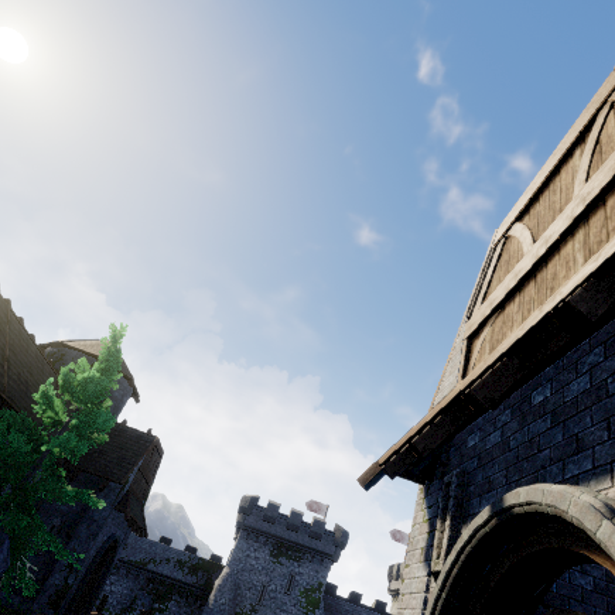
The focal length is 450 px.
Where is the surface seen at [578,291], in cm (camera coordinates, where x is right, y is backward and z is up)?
(163, -266, 8)

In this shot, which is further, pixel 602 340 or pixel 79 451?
pixel 79 451

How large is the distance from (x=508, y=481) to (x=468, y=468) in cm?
107

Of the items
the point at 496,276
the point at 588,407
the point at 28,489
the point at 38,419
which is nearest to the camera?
the point at 588,407

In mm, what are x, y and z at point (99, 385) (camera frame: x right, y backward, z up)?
(-6963, -15440, -2705)

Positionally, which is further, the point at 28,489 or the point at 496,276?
the point at 28,489

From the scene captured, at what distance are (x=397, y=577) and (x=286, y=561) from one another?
619 inches

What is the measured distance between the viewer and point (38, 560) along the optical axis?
20.2 meters

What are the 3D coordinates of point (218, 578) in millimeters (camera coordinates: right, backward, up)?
(-8550, -42291, -26459)

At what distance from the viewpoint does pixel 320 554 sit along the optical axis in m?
44.2

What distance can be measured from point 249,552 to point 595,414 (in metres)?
47.5

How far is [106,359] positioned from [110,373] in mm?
662

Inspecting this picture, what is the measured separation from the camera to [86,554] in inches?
804

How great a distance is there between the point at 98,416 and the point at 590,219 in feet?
48.5

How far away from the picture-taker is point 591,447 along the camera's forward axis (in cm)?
341

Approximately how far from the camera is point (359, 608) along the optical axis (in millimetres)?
44646

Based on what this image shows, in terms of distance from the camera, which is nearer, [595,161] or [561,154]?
[595,161]

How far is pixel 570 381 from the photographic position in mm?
4051

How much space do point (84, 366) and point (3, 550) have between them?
247 inches

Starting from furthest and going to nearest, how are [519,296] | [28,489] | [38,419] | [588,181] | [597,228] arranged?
[38,419], [28,489], [519,296], [588,181], [597,228]

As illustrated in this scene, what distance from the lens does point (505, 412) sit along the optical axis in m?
5.08

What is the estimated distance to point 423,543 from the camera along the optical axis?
5.84 metres

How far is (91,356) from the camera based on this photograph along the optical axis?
26.4m
